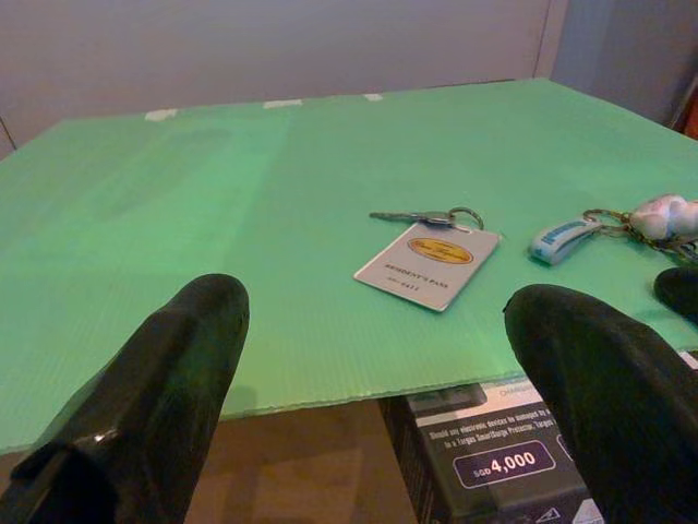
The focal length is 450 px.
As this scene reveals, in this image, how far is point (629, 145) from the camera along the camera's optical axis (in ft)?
1.271

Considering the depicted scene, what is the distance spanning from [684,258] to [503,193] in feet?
0.375

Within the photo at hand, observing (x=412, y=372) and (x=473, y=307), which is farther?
(x=473, y=307)

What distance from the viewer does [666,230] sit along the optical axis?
0.251 m

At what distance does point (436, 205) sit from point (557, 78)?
2.217 feet

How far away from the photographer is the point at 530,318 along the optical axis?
9.1cm

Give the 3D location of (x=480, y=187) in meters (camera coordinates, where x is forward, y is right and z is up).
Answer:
(0.323, 0.095, 0.054)

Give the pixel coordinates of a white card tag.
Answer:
(428, 260)

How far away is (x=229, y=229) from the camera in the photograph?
28.2cm

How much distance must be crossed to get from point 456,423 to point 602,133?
36.8 centimetres

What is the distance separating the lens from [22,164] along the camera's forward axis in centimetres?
40.1

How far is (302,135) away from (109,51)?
0.411m

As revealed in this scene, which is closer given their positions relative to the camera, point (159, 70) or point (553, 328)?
point (553, 328)

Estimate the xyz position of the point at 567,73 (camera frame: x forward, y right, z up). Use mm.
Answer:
(810, 404, 347)

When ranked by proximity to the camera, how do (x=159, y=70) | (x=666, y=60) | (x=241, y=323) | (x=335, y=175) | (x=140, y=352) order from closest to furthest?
1. (x=140, y=352)
2. (x=241, y=323)
3. (x=335, y=175)
4. (x=159, y=70)
5. (x=666, y=60)

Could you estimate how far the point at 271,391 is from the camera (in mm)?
175

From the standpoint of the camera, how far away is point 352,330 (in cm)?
20.3

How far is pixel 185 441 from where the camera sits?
0.226 feet
